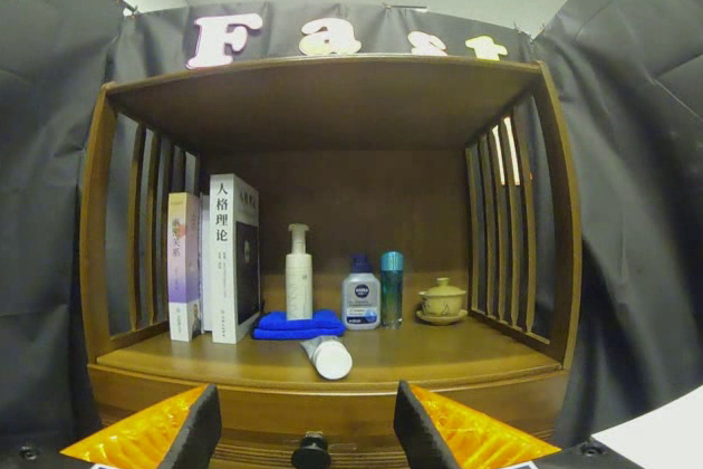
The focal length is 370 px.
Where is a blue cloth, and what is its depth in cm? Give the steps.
Pixel: (272, 329)
Edges: (254, 327), (342, 323)
Size in pixels = sqrt((342 - 254)**2 + (327 - 323)**2) = 88 px
Actual size ~ 13.3 cm
Distance from the camera = focal length * actual size / size in pixels = 370 * 13.3 / 88 = 55.9 cm
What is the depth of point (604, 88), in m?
0.92
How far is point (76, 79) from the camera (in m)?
0.92
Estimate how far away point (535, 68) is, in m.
0.34
